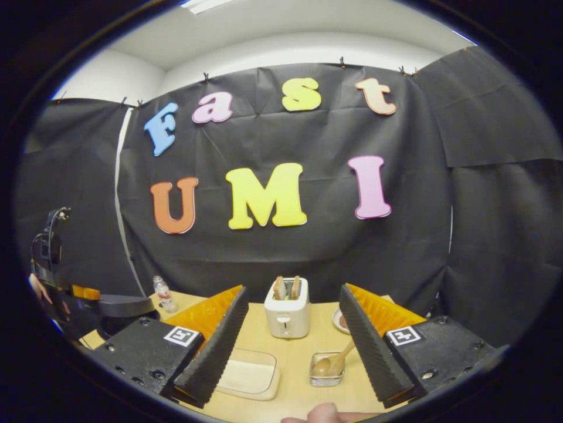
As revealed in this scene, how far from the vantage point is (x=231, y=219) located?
2.742ft

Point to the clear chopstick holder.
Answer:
[326,371]

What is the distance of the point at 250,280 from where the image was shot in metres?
0.817

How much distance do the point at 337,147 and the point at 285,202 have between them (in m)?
0.371

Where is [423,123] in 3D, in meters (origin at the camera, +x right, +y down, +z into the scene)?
(0.767, -0.556, 0.703)

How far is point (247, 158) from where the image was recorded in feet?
2.751

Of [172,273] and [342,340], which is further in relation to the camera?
[172,273]

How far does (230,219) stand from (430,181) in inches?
39.05

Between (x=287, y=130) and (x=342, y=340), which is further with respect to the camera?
(x=287, y=130)

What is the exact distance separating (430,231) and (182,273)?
4.217 feet

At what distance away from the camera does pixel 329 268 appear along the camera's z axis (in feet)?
2.545

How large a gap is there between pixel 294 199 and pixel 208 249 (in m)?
0.486

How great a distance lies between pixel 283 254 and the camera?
805mm

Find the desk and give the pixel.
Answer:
(295,391)

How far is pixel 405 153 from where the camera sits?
0.735m

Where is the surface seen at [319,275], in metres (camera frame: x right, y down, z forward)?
(0.168, 0.320, 0.781)

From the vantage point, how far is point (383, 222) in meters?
0.746

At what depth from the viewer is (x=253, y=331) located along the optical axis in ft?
1.722

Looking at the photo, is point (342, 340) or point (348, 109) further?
point (348, 109)
